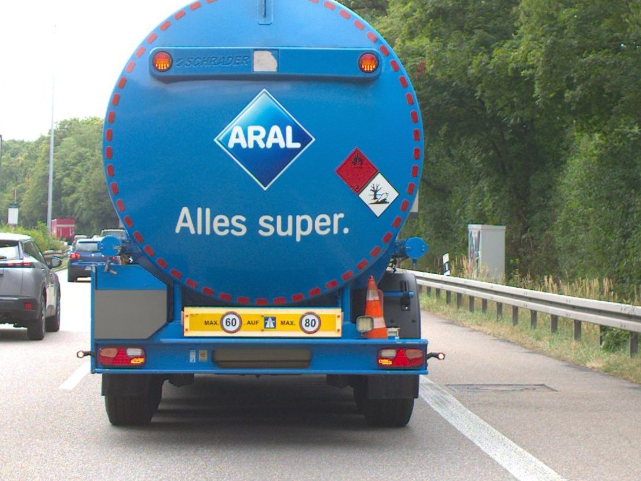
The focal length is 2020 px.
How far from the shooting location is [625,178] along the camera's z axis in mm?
42578

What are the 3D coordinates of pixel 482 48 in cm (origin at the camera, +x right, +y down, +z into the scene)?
(335, -395, 4189)

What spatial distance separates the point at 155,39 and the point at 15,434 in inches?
137

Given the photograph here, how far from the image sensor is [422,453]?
1450 centimetres

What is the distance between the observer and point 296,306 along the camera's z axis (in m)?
14.2

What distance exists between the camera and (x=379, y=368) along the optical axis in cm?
1387

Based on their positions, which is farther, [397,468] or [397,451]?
[397,451]

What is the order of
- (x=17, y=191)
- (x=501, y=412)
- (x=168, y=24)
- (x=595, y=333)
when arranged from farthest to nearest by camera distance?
(x=17, y=191), (x=595, y=333), (x=501, y=412), (x=168, y=24)

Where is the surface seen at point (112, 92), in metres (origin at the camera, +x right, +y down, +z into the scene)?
(-1.45, -1.03, 14.04)

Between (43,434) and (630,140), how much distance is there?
32691mm

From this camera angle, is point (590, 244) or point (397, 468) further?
point (590, 244)

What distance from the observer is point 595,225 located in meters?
47.2

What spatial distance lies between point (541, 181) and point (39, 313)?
2935cm

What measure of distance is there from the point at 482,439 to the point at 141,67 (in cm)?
407

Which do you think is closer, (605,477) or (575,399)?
(605,477)

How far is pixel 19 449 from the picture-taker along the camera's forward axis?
47.9 feet

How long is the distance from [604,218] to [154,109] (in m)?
33.3

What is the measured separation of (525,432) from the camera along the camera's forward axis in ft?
53.6

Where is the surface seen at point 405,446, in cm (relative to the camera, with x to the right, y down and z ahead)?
(64, 153, 1511)

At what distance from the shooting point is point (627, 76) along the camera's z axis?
120 ft

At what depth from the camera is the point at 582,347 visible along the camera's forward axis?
28.1 metres

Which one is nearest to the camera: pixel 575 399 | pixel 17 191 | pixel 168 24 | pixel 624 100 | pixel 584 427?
pixel 168 24

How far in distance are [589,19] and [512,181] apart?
65.0ft
